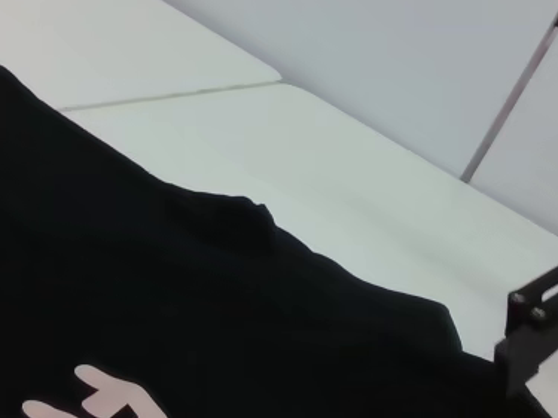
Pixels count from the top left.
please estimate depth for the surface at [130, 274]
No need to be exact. about 44 cm
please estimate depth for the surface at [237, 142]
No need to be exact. about 68 cm
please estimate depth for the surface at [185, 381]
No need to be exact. about 39 cm
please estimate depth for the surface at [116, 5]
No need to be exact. about 86 cm
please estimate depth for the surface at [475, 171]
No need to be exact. about 86 cm
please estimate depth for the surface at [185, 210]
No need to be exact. about 53 cm
